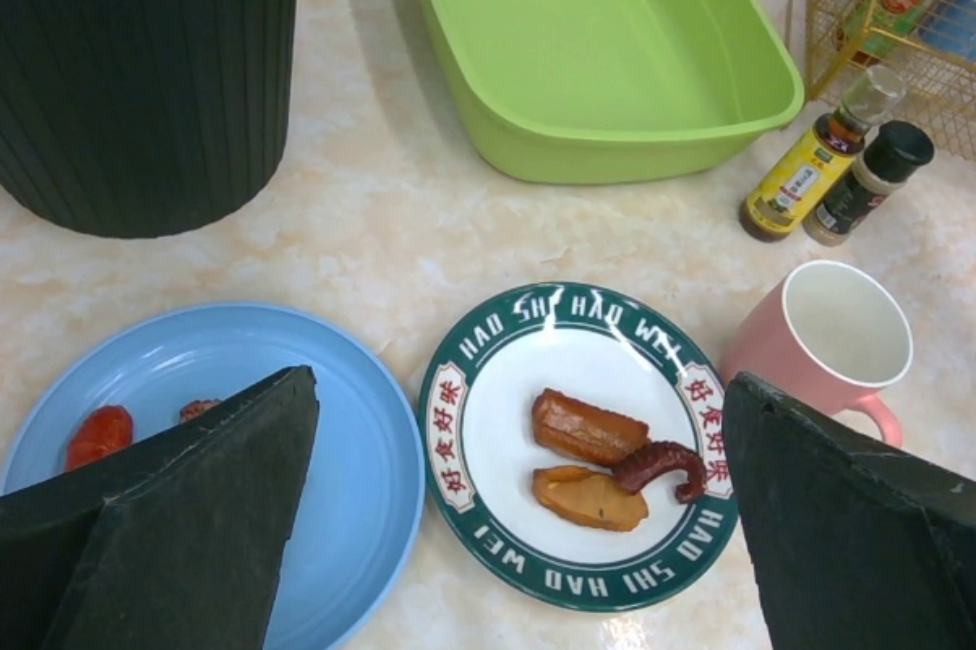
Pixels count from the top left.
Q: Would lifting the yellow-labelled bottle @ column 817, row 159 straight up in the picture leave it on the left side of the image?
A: no
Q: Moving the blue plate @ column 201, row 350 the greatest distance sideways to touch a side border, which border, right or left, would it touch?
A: right
